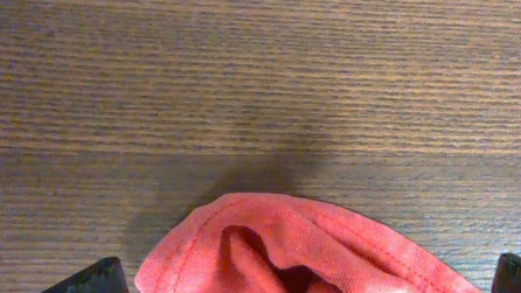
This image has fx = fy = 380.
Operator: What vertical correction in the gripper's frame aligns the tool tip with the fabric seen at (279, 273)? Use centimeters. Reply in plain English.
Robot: In the gripper's own frame, the vertical correction needed to align with the fabric seen at (279, 273) is 2.6 centimeters down.
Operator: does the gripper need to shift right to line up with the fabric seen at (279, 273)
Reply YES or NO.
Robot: NO
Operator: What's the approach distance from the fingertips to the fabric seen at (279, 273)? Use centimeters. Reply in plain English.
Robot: The remaining forward travel before the fingers are even with the fabric seen at (279, 273) is 2.6 centimeters.
